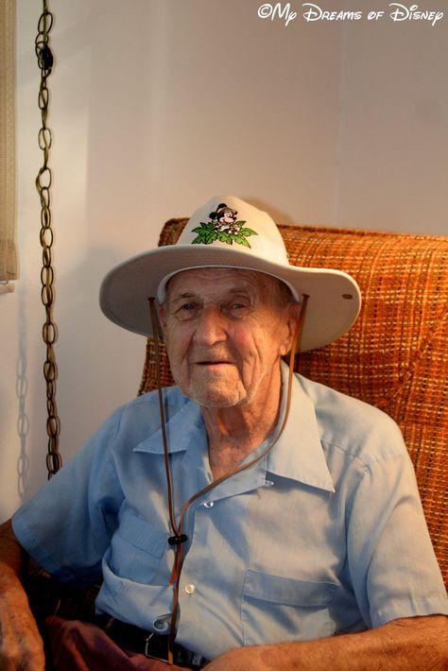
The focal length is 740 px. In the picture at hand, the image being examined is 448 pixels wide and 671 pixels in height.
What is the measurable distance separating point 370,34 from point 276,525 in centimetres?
164

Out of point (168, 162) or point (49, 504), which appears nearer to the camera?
point (49, 504)

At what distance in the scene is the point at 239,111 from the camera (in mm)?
2203

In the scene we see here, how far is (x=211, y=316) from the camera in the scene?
1.25 m

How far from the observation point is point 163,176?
6.71 ft

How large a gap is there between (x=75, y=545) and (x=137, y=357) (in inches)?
30.1

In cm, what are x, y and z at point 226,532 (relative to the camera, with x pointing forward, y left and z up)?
(121, 0, -33)

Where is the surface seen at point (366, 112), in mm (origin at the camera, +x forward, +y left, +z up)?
(2270, -439, 687)

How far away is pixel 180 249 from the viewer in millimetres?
1247

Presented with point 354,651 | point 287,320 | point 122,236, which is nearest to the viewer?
point 354,651

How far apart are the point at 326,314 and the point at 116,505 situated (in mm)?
535

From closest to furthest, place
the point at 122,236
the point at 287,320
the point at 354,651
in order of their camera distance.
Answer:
the point at 354,651 < the point at 287,320 < the point at 122,236

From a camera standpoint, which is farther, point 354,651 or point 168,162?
point 168,162

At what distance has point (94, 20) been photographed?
5.99ft

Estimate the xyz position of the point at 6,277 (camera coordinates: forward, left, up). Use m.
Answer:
(1.62, 0.48, 0.13)

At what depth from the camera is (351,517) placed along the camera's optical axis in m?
1.16

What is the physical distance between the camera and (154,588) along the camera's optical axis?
122 centimetres

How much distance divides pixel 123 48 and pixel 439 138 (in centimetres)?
88

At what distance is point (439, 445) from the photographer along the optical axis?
1.31 meters

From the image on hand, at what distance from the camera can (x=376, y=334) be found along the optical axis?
54.0 inches

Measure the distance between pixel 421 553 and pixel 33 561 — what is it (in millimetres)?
765

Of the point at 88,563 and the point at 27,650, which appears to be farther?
the point at 88,563

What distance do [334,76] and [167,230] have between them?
42.6 inches
